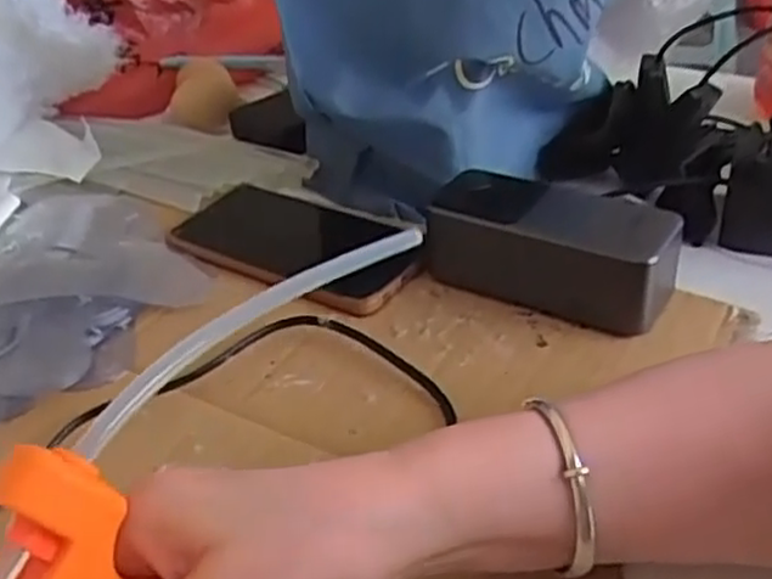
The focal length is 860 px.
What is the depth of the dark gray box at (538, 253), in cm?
46.6
